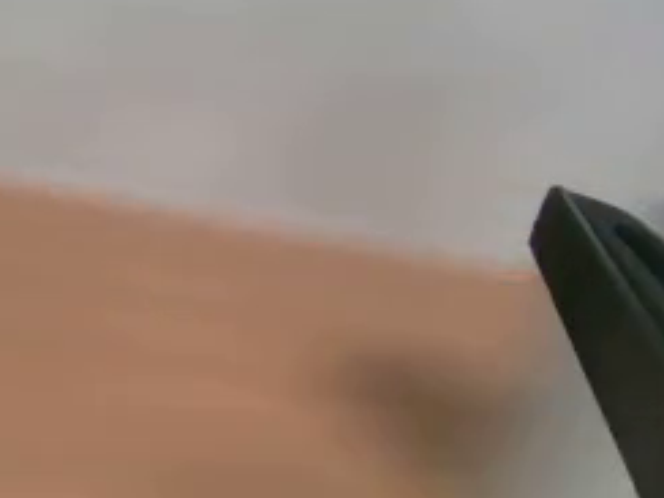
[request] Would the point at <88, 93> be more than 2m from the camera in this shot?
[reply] no
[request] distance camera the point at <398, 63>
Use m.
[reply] Around 1.008m.
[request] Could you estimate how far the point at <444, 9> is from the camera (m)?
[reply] About 0.992m from the camera.
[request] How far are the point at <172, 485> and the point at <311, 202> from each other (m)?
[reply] Around 0.559m.
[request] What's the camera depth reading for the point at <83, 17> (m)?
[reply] 0.909m or so.
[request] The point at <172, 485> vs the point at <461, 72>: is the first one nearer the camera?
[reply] yes
